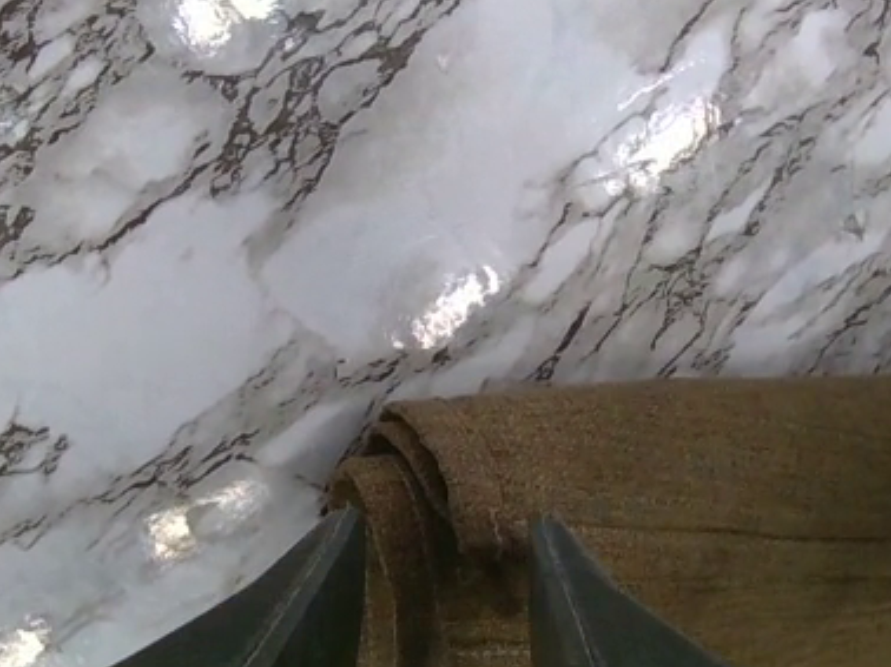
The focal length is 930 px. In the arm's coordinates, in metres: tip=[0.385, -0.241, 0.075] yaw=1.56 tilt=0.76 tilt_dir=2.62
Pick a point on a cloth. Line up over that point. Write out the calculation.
Cloth: pixel (797, 522)
Spot straight below the gripper: (401, 497)
Gap right in the image ≈ 0.101 m
Gap up in the image ≈ -0.022 m
Image right, in the arm's axes = (cos(yaw), sin(yaw)) = (cos(1.56), sin(1.56)) = (0.011, 1.000)
Image up, in the arm's axes = (-sin(yaw), cos(yaw)) = (-1.000, 0.011)
Move = gap right · image right + gap up · image up = 0.101 · (0.011, 1.000) + (-0.022) · (-1.000, 0.011) = (0.023, 0.101) m
New position = tip + move = (0.385, -0.241) + (0.023, 0.101) = (0.408, -0.140) m
Length of the move = √(0.023² + 0.101²) = 0.104 m
Lined up before moving (within 0.02 m)? 0.104 ≥ 0.02, so no
